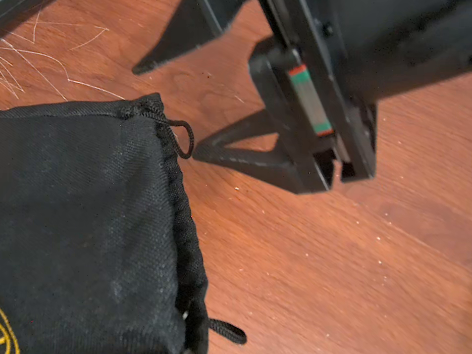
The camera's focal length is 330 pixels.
**Question:** Need to know the nearer one: the black bag @ (20, 228) or the spot at (452, 172). Reply in plain English.
**Answer:** Comparing how far the black bag @ (20, 228) and the spot at (452, 172) are from the camera, the nearer is the black bag @ (20, 228).

**Question:** I need to know which is nearer the camera, the spot at (271, 198) or the spot at (447, 31). Reply in plain English.
**Answer:** In this photo, of the spot at (271, 198) and the spot at (447, 31), the one closer to the camera is the spot at (447, 31).

**Question:** whats closer to the camera the spot at (448, 296) or the spot at (310, 89)
Reply in plain English.
**Answer:** Between the spot at (448, 296) and the spot at (310, 89), the one that comes first in depth is the spot at (310, 89).

**Question:** Estimate how far the black bag @ (20, 228) lies from the spot at (448, 296) in the physical scene. (in inches) Reply in plain English.
**Answer:** The distance of the spot at (448, 296) from the black bag @ (20, 228) is about 11.4 inches.

**Question:** distance camera the spot at (98, 81)
(in inches) Reply in plain English.
**Answer:** In camera coordinates, the spot at (98, 81) has a depth of 11.2 inches.

**Question:** Next, the distance between the spot at (271, 198) and the spot at (310, 89). (in inches) Reply in plain English.
**Answer:** Taking depth into account, the spot at (271, 198) and the spot at (310, 89) are 5.6 inches apart.

**Question:** Is the spot at (50, 59) less than 7 inches away from where the picture was taken?
**Answer:** No

**Question:** If you stretched a string from the spot at (98, 81) straight to the spot at (50, 59), how long would it be (inches)? Reply in plain English.
**Answer:** Between the spot at (98, 81) and the spot at (50, 59), the distance is 2.1 inches.

